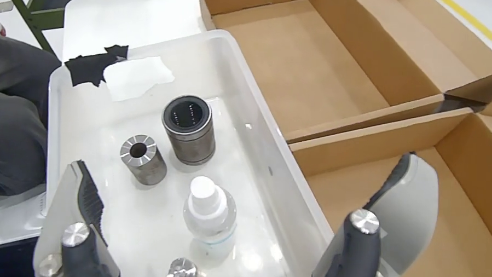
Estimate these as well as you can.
Judging by the image, how wide do you think the small metal bushing located at (x=139, y=154) is (mm)? A rough figure will do.
about 35 mm
Give an estimate of the overall length of the small metal bushing located at (x=139, y=154). (Unit: mm) A rough figure will do.
about 60 mm
